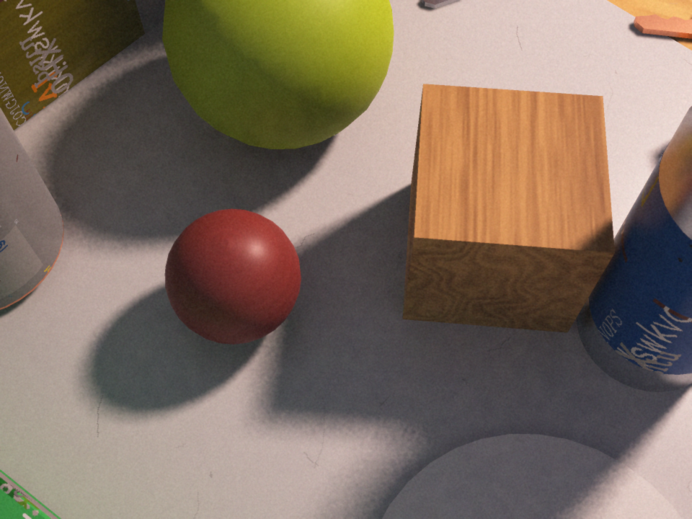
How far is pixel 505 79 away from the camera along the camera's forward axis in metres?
0.30

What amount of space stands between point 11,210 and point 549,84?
0.626 ft

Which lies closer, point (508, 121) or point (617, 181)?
point (508, 121)

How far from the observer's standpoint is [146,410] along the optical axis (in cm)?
24.3

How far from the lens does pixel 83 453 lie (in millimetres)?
237

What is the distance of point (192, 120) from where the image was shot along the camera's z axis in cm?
29.5

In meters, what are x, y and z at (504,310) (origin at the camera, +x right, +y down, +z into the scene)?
(0.047, 0.015, 0.245)

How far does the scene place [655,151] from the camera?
288 mm

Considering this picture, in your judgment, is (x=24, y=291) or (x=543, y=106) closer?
(x=543, y=106)

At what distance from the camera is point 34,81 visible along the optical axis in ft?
0.94

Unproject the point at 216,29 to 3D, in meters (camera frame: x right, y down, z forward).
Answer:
(-0.037, -0.066, 0.235)

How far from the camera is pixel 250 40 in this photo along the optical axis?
23.3 centimetres

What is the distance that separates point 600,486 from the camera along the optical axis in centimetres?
22.8

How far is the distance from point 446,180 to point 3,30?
0.15m

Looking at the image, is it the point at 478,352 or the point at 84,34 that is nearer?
the point at 478,352

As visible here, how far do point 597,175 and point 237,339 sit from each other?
0.11 metres

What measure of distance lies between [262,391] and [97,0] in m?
0.15
